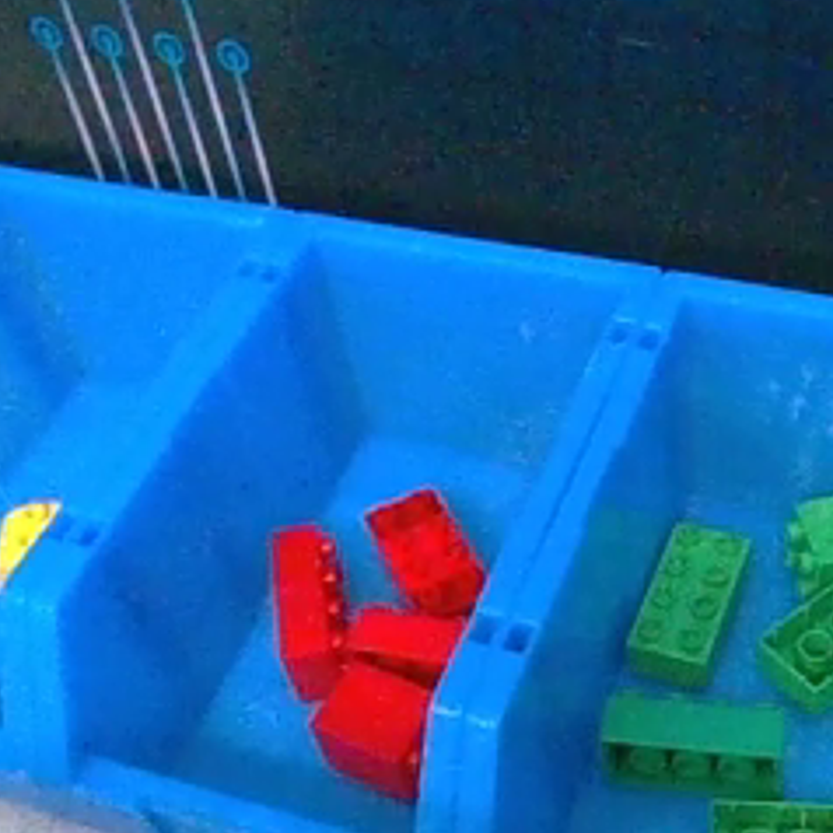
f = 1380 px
(1) Starting at the middle of the photo, does the path to the dark green lego @ x=656, y=740 head towards or away from the right border?
Solution: Towards
(2) Suppose the photo fades out column by column, beginning on the left. Is the dark green lego @ x=656, y=740 gone before the middle of the picture?
Solution: No
